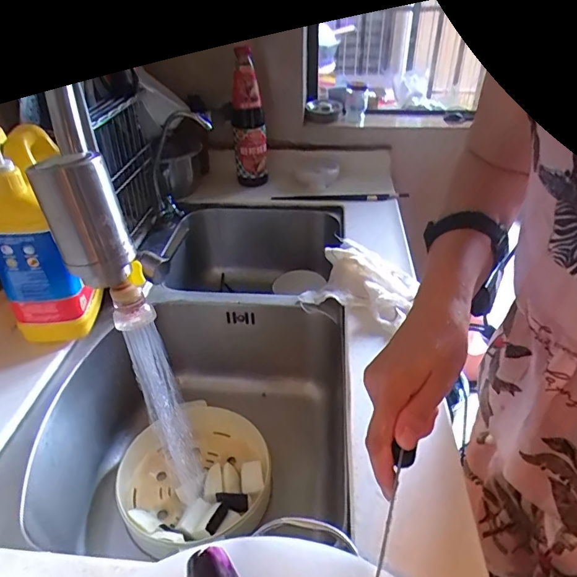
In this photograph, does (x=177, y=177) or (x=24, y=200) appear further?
(x=177, y=177)

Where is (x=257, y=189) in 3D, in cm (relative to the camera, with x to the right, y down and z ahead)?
(-6.3, -20.1, 92.1)

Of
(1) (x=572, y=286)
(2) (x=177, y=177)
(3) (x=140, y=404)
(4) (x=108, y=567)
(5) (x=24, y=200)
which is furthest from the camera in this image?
(2) (x=177, y=177)

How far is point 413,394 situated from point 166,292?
462mm

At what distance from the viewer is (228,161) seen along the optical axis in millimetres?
955

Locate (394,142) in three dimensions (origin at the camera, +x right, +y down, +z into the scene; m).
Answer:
(0.223, -0.308, 0.959)

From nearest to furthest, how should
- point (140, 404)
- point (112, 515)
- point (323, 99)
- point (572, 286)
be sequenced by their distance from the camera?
1. point (572, 286)
2. point (112, 515)
3. point (140, 404)
4. point (323, 99)

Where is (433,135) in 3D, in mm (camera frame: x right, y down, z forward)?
(306, -325, 967)

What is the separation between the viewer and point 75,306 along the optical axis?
22.10 inches

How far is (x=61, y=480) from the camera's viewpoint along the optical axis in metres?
0.546

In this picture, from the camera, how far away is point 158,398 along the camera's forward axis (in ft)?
1.623

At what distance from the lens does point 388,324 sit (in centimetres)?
60.2

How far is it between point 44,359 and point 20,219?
183 millimetres

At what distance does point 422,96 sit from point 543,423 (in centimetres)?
92.1

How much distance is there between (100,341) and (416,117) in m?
0.842

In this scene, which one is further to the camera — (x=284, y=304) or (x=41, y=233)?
(x=284, y=304)

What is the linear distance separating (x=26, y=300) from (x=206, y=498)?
1.103 feet

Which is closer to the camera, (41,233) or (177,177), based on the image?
(41,233)

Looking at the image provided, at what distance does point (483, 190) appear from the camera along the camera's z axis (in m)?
0.434

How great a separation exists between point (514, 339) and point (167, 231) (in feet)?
2.031

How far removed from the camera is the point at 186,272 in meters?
0.848

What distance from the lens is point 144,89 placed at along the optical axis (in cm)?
74.7

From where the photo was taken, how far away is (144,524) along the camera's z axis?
577 millimetres
